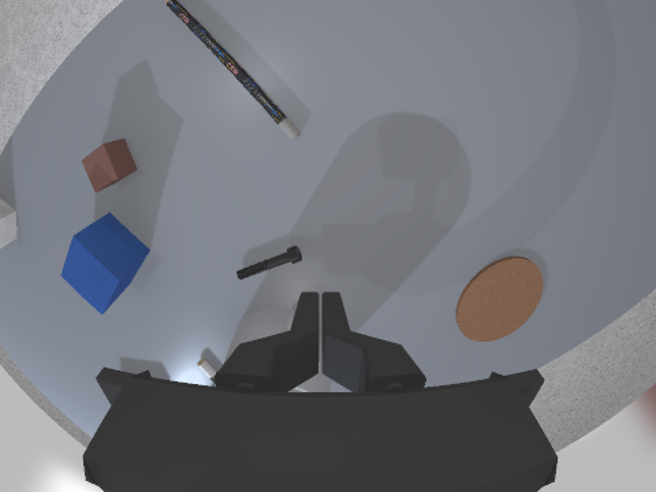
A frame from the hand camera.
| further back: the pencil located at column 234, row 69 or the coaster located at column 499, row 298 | the coaster |
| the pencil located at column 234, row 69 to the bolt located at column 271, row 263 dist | 5.4 inches |
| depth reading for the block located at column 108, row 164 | 6.6 inches |
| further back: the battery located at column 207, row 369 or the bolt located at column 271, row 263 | the battery |
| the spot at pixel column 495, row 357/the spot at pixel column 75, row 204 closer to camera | the spot at pixel column 75, row 204 |
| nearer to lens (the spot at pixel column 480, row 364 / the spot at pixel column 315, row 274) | the spot at pixel column 315, row 274 |
